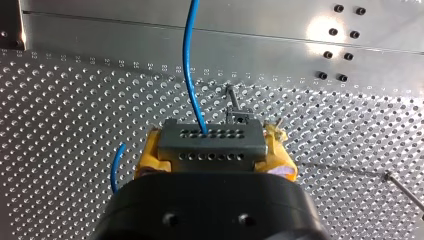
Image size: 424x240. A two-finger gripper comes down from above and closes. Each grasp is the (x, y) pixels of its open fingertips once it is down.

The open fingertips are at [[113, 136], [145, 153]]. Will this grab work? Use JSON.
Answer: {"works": false, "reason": "misses"}

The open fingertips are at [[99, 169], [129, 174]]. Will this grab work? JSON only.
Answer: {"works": true}

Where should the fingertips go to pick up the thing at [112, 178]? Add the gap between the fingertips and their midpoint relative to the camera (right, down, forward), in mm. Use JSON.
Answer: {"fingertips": [[101, 157], [130, 164]], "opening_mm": 46, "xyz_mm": [-149, 59, 472]}

